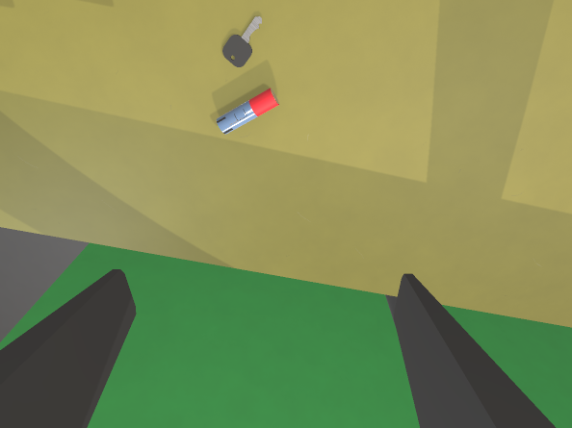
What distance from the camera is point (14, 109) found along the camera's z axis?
0.35 metres

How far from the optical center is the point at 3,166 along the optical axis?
1.260 feet

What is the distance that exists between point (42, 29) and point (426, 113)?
38.4cm

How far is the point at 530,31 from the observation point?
297 mm

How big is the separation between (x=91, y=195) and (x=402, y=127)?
376 mm

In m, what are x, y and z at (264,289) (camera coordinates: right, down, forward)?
(-0.055, 0.195, 0.832)

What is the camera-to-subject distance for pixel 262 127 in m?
0.35

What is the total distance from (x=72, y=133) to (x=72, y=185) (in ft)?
0.22

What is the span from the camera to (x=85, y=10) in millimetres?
298

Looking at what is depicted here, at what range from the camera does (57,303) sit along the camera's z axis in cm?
67.7

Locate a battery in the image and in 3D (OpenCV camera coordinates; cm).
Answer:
(247, 111), at (-3.8, -10.3, 32.5)

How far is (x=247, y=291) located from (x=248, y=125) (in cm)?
55.0

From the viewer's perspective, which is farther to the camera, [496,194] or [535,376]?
[535,376]

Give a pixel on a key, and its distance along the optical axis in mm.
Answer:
(241, 45), 308 mm

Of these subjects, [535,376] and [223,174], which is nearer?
[223,174]

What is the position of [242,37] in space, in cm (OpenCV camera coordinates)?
(-4.1, -16.6, 30.5)

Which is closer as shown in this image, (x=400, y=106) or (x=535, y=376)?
(x=400, y=106)

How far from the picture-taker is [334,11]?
0.29 meters

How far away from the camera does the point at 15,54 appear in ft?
1.05
